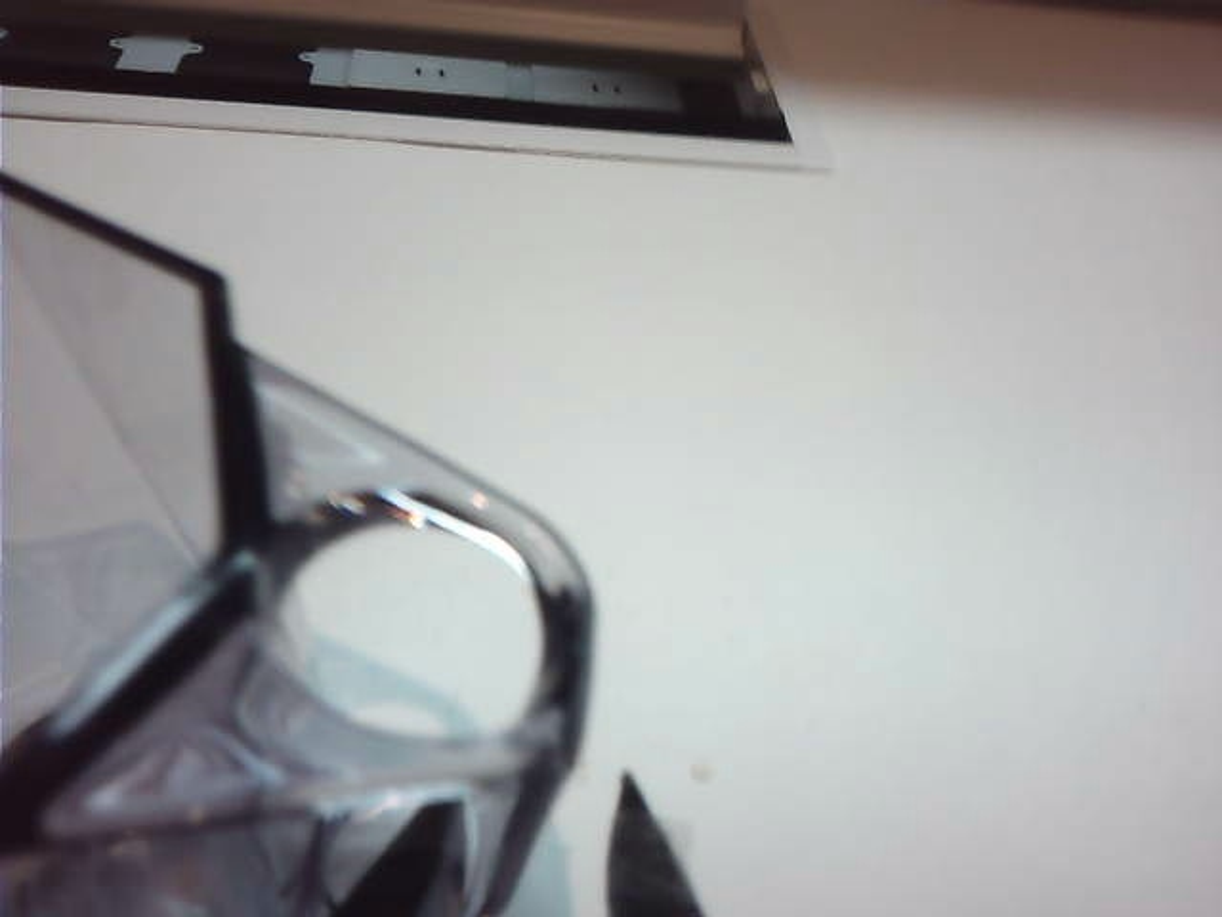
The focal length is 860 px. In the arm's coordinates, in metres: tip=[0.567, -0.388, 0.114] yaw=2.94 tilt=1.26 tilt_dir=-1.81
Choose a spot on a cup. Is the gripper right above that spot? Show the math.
Cup: at (287, 746)
Going straight down, the gripper lands: below the image
Gap right in the image ≈ -0.046 m
Gap up in the image ≈ 0.036 m
Image right, in the arm's axes = (cos(yaw), sin(yaw)) = (cos(2.94), sin(2.94)) = (-0.980, 0.200)
Image up, in the arm's axes = (-sin(yaw), cos(yaw)) = (-0.200, -0.980)
Move = gap right · image right + gap up · image up = -0.046 · (-0.980, 0.200) + 0.036 · (-0.200, -0.980) = (0.038, -0.044) m
Target = tip + move = (0.567, -0.388) + (0.038, -0.044) = (0.605, -0.432) m
Length of the move = √(0.038² + (-0.044)²) = 0.058 m
Lined up (within 0.02 m)? 0.058 ≥ 0.02, so no
